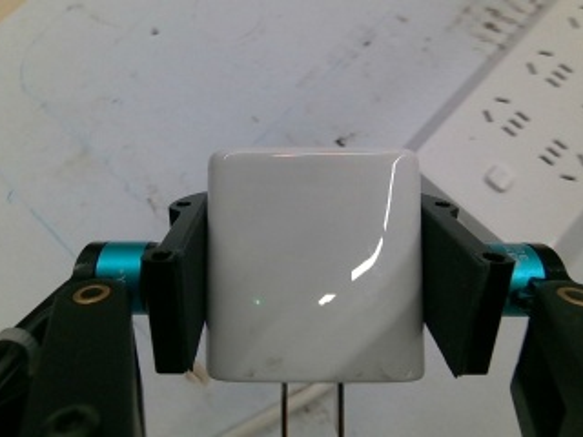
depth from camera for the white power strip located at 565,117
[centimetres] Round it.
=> The range from the camera to the white power strip located at 565,117 is 23 cm.
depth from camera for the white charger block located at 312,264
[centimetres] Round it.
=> From where the picture was taken, the white charger block located at 312,264 is about 9 cm away.
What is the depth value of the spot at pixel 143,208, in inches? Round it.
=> The range from the camera to the spot at pixel 143,208 is 10 in.
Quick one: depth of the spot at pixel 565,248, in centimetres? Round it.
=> The camera is separated from the spot at pixel 565,248 by 24 cm.
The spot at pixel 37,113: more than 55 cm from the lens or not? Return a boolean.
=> false
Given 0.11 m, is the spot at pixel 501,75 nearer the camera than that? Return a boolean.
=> false
